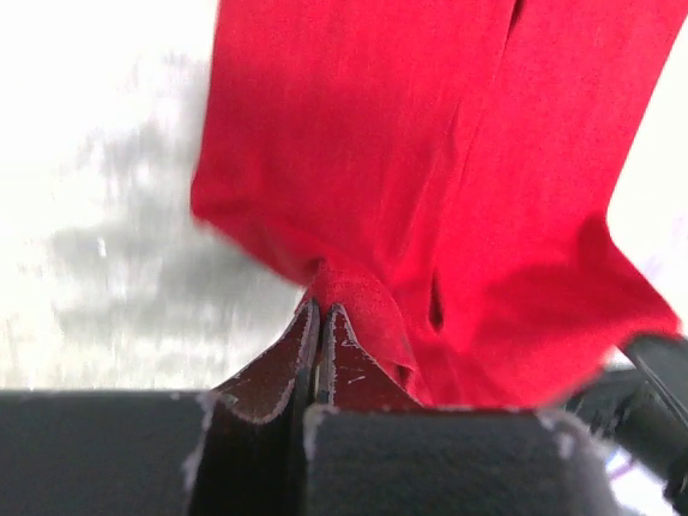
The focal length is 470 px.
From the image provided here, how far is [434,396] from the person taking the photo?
0.805ft

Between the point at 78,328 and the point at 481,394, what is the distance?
0.642ft

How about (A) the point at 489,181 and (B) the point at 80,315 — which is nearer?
(B) the point at 80,315

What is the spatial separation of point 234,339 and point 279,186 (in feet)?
0.247

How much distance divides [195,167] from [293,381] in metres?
0.114

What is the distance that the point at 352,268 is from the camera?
200mm

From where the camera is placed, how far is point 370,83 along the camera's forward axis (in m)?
0.189

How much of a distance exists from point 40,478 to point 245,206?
0.162 metres

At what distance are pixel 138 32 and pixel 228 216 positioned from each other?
0.070m

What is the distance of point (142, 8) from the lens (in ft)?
0.474

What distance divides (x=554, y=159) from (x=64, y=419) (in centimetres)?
26.2

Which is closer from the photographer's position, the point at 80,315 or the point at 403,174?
the point at 80,315

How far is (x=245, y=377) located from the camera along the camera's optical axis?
87 millimetres

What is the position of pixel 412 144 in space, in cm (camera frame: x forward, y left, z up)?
(20.8, -3.1, 5.1)

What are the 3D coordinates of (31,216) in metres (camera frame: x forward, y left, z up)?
(0.156, 0.105, 0.014)

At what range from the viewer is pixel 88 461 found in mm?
31

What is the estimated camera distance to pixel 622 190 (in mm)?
302

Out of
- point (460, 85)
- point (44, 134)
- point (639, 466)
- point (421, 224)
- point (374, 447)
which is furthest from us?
point (639, 466)

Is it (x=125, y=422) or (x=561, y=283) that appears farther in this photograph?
(x=561, y=283)

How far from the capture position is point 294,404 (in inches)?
2.84

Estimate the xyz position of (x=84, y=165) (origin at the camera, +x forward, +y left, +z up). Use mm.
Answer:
(157, 87, 31)

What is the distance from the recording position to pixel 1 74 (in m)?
0.136

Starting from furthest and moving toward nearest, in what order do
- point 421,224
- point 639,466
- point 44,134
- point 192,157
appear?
point 639,466
point 421,224
point 192,157
point 44,134
